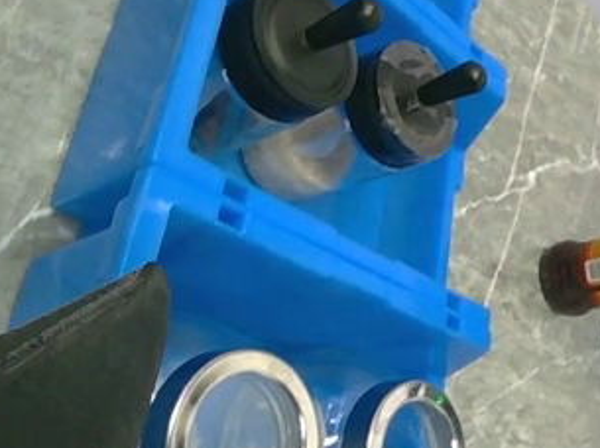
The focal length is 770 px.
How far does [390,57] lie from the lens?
1.237 feet

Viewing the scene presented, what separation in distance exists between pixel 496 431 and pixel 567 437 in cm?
10.4

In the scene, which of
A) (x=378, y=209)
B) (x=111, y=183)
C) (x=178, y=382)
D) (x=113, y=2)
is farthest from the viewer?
(x=378, y=209)

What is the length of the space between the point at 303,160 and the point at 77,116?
114 millimetres

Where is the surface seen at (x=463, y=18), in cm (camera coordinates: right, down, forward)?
(11.8, -14.8, 54.1)

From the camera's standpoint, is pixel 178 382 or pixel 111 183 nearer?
pixel 178 382

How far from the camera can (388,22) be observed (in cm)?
40.0

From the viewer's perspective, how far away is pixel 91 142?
359 mm

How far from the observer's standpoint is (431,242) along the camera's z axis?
1.559 feet

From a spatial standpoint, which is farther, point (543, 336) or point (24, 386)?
point (543, 336)

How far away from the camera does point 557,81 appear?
0.738 metres

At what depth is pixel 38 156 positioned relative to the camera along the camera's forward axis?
370 millimetres

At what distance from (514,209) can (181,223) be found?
0.411 m

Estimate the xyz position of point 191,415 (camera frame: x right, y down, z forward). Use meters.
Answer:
(-0.035, 0.065, 0.271)

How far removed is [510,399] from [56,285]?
1.251 feet

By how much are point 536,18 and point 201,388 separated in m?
0.592

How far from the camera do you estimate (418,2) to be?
400 millimetres

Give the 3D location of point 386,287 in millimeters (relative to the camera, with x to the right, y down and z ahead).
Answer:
(39, 28, 343)

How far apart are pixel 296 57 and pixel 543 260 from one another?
39.2cm

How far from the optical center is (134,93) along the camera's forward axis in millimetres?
341

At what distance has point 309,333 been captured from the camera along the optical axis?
0.391 m

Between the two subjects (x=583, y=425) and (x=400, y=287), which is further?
(x=583, y=425)

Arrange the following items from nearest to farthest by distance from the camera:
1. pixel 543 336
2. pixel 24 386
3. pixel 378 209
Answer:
pixel 24 386, pixel 378 209, pixel 543 336
